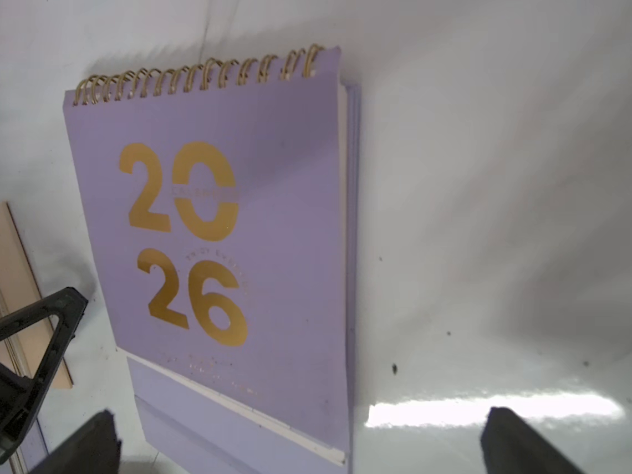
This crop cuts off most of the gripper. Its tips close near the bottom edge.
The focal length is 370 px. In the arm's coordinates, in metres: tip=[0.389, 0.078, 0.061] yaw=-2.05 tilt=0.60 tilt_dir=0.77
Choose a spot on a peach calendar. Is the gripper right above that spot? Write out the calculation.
Peach calendar: at (4, 284)
Going straight down, the gripper lands at: (376, 342)
Gap right in the image ≈ -0.340 m
Gap up in the image ≈ -0.062 m (as if seen from straight overhead; perspective puts the point's pixel above the landing spot)
Image right, in the arm's axes = (cos(yaw), sin(yaw)) = (cos(-2.05), sin(-2.05)) = (-0.461, -0.887)
Image up, in the arm's axes = (-sin(yaw), cos(yaw)) = (0.887, -0.461)
Move = gap right × image right + gap up × image up = -0.340 × (-0.461, -0.887) + (-0.062) × (0.887, -0.461) = (0.102, 0.330) m
New position = tip + move = (0.389, 0.078) + (0.102, 0.330) = (0.491, 0.408) m
Distance to move = √(0.102² + 0.330²) = 0.345 m
Lined up (within 0.02 m)? 0.345 ≥ 0.02, so no
